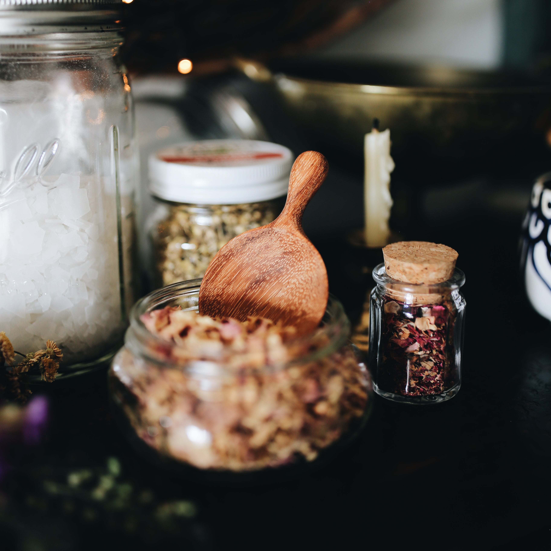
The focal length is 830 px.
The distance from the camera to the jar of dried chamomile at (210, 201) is 380 millimetres.
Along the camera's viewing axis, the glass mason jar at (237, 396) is 280 millimetres out.
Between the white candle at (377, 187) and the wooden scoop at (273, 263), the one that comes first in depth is the wooden scoop.
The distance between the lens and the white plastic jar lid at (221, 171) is 374 millimetres.
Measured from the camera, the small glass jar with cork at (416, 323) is 330 millimetres away.
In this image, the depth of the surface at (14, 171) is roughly 335 millimetres.
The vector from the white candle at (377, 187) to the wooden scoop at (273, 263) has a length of 98 millimetres.
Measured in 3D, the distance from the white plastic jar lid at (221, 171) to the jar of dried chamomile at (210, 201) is 15 millimetres.
